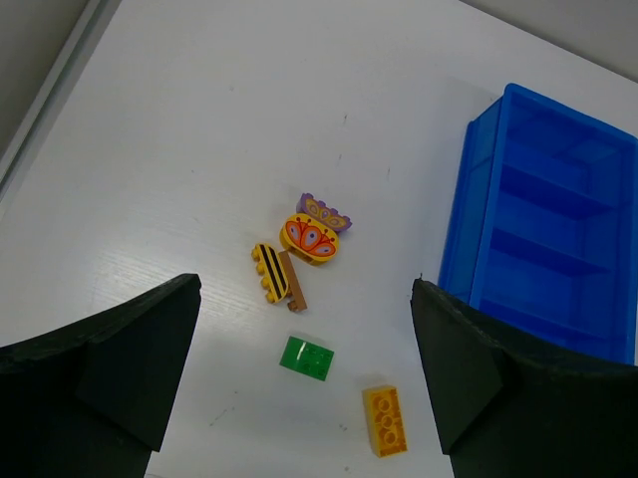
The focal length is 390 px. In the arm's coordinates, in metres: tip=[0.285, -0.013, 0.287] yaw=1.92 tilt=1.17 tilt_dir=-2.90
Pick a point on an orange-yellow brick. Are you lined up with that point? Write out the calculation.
Orange-yellow brick: at (384, 418)
Going straight down, the gripper lands at: (248, 326)
Error right in the image ≈ 0.143 m
Error up in the image ≈ -0.092 m
Image right, in the arm's axes = (cos(yaw), sin(yaw)) = (cos(1.92), sin(1.92)) = (-0.342, 0.940)
Image up, in the arm's axes = (-sin(yaw), cos(yaw)) = (-0.940, -0.342)
Move = error right × image right + error up × image up = 0.143 × (-0.342, 0.940) + (-0.092) × (-0.940, -0.342) = (0.038, 0.166) m
Target = tip + move = (0.285, -0.013) + (0.038, 0.166) = (0.323, 0.153) m
Length of the move = √(0.038² + 0.166²) = 0.170 m
Lined up (within 0.02 m)? 0.170 ≥ 0.02, so no
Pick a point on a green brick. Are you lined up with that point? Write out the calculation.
Green brick: at (304, 358)
Going straight down, the gripper lands at: (248, 326)
Error right in the image ≈ 0.057 m
Error up in the image ≈ -0.030 m
Image right, in the arm's axes = (cos(yaw), sin(yaw)) = (cos(1.92), sin(1.92)) = (-0.342, 0.940)
Image up, in the arm's axes = (-sin(yaw), cos(yaw)) = (-0.940, -0.342)
Move = error right × image right + error up × image up = 0.057 × (-0.342, 0.940) + (-0.030) × (-0.940, -0.342) = (0.009, 0.064) m
Target = tip + move = (0.285, -0.013) + (0.009, 0.064) = (0.294, 0.051) m
Length of the move = √(0.009² + 0.064²) = 0.065 m
Lined up (within 0.02 m)? 0.065 ≥ 0.02, so no
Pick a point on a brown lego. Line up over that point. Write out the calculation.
Brown lego: at (297, 304)
Going straight down, the gripper lands at: (248, 326)
Error right in the image ≈ 0.046 m
Error up in the image ≈ 0.022 m
Image right, in the arm's axes = (cos(yaw), sin(yaw)) = (cos(1.92), sin(1.92)) = (-0.342, 0.940)
Image up, in the arm's axes = (-sin(yaw), cos(yaw)) = (-0.940, -0.342)
Move = error right × image right + error up × image up = 0.046 × (-0.342, 0.940) + 0.022 × (-0.940, -0.342) = (-0.036, 0.036) m
Target = tip + move = (0.285, -0.013) + (-0.036, 0.036) = (0.249, 0.023) m
Length of the move = √((-0.036)² + 0.036²) = 0.051 m
Already lined up (within 0.02 m)? 0.051 ≥ 0.02, so no
